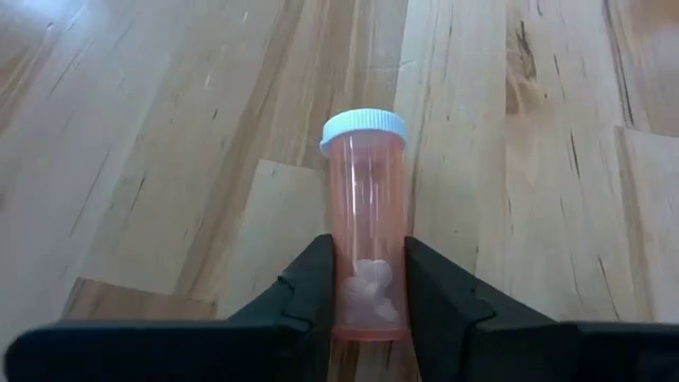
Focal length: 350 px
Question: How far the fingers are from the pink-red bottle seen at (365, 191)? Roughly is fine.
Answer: 3cm

